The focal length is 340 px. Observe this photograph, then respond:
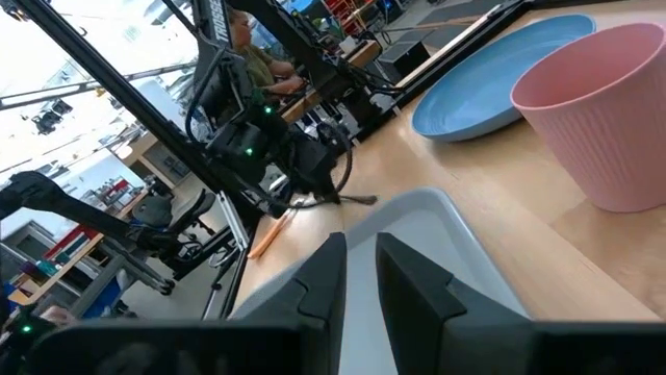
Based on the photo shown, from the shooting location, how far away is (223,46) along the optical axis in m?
0.452

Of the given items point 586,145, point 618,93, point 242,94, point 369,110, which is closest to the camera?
point 618,93

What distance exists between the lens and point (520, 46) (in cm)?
52.9

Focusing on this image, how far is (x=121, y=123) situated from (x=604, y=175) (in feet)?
16.737

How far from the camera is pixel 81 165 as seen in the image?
4102 mm

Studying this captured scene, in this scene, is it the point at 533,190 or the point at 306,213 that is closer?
the point at 533,190

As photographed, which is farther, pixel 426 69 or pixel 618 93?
pixel 426 69

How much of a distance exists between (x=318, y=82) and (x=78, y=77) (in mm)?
4612

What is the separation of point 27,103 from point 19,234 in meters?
1.444

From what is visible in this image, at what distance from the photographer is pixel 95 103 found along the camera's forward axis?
4186mm

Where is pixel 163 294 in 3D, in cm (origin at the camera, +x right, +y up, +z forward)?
(-172.2, -109.5, 342.8)

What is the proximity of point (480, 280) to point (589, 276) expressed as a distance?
71 millimetres

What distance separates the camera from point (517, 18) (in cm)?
69.2

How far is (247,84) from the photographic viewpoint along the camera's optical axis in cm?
43.7

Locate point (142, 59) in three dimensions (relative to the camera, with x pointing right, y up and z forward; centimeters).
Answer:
(-242.1, 161.9, 425.6)

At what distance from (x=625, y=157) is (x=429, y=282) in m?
0.214

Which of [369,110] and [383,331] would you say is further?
[369,110]

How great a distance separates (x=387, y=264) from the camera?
0.291 ft

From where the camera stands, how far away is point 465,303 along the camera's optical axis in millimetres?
64

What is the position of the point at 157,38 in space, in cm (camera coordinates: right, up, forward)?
(-225.7, 192.7, 432.2)

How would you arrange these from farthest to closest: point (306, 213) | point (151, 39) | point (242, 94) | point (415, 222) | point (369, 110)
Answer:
point (151, 39) → point (369, 110) → point (306, 213) → point (242, 94) → point (415, 222)

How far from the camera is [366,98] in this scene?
0.729 m

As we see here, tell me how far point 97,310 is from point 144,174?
1889mm
